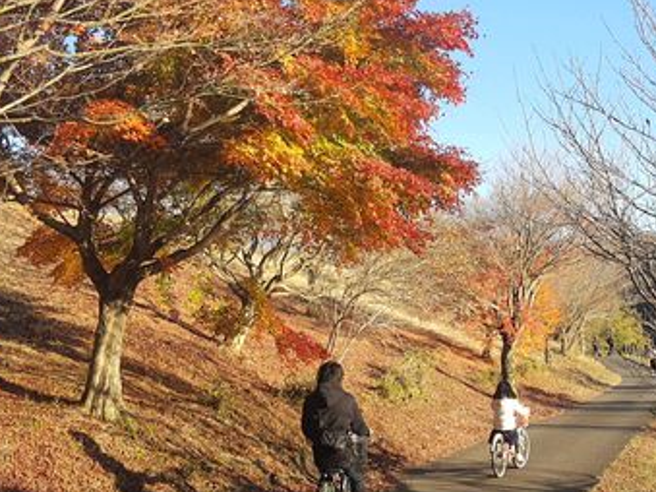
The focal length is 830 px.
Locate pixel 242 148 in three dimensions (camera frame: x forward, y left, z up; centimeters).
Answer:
(899, 88, 103)

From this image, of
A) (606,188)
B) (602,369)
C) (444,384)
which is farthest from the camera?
(602,369)

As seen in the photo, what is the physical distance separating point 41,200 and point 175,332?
9.89 meters

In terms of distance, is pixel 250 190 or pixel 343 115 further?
pixel 250 190

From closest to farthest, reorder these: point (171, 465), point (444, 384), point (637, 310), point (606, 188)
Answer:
1. point (606, 188)
2. point (637, 310)
3. point (171, 465)
4. point (444, 384)

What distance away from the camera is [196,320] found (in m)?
21.1

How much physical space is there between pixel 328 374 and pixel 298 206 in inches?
161

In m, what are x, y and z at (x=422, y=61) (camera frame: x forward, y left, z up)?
(11.28, -1.30, 2.52)

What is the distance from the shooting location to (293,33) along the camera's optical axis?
8270 millimetres

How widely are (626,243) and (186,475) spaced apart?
6116mm

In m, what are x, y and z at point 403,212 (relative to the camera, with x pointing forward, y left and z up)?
(11.90, -1.09, 0.49)

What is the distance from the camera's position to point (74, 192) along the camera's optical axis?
39.3 feet

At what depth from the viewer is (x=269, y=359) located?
69.9ft

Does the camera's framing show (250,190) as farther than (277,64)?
Yes

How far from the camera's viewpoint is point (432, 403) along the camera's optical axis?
873 inches

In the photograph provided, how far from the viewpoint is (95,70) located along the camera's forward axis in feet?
27.5

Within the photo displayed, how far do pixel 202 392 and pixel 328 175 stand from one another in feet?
20.5

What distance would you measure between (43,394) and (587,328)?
174 feet

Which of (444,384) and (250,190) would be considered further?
(444,384)

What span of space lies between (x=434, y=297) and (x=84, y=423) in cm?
1970

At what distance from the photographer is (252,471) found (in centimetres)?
1146

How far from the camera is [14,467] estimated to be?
9065 millimetres

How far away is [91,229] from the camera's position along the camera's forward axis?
39.4ft
